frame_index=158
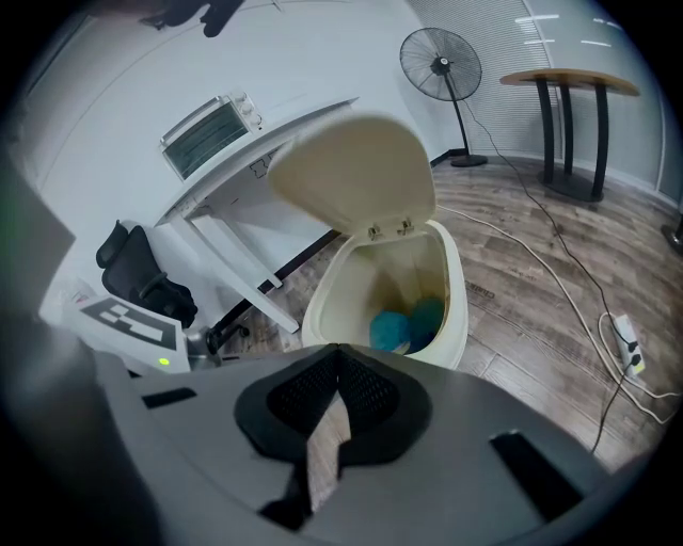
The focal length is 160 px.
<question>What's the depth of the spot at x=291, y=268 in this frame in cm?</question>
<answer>Looks like 125.4 cm.</answer>
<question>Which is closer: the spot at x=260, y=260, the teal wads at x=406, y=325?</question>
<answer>The teal wads at x=406, y=325 is nearer the lens.</answer>
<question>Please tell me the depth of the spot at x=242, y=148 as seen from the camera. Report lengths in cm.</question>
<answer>Somewhere near 39.5 cm.</answer>
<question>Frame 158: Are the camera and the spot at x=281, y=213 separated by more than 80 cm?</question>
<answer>yes</answer>
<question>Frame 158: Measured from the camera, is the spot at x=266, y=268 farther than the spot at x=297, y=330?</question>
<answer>yes</answer>
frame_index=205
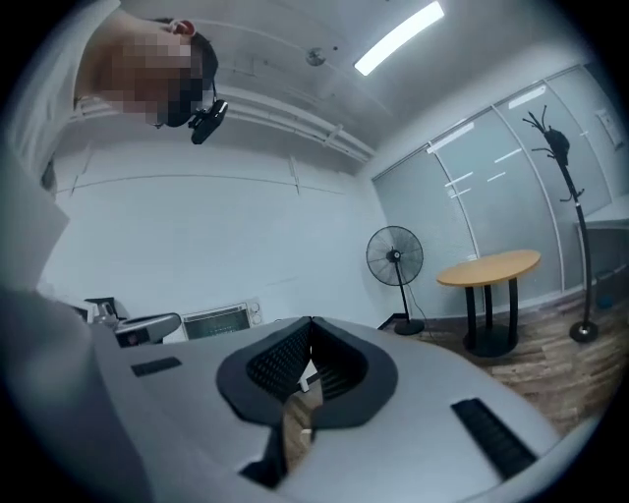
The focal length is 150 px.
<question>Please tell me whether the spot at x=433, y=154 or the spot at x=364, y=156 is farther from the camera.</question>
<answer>The spot at x=364, y=156.</answer>
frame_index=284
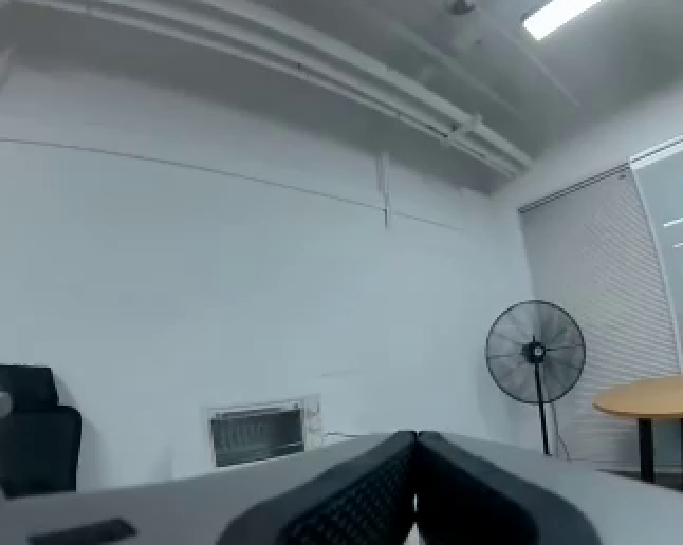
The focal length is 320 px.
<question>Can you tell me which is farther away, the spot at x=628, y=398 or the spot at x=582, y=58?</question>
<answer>The spot at x=582, y=58 is farther.</answer>
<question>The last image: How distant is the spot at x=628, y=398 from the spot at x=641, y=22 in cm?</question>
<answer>Estimated: 293.1 cm.</answer>
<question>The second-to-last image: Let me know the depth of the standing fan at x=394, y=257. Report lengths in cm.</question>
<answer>About 170.5 cm.</answer>
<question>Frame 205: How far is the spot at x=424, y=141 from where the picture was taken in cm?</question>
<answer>I'd estimate 150.5 cm.</answer>
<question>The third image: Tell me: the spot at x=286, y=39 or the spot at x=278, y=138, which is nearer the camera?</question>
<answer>The spot at x=286, y=39 sits closer.</answer>
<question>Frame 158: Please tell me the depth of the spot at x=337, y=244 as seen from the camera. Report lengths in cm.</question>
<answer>Roughly 122.2 cm from the viewpoint.</answer>
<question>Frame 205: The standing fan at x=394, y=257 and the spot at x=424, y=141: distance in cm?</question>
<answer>167.5 cm</answer>
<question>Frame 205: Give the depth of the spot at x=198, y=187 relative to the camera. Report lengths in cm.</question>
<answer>Its depth is about 107.5 cm.</answer>
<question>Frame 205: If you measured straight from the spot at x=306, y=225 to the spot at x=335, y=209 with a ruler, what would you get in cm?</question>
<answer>roughly 57.6 cm</answer>
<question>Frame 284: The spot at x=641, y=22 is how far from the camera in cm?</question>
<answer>The depth is 146.6 cm.</answer>
